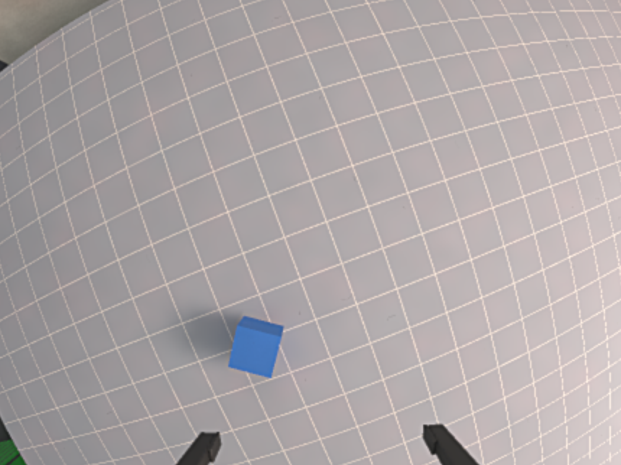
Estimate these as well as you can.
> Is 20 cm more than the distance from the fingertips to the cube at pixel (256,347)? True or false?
True
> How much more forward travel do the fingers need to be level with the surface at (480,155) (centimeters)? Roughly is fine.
12 cm
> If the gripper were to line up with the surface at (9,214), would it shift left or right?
Left
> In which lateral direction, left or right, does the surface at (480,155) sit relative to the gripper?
Right
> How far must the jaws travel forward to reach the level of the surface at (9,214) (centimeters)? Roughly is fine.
11 cm
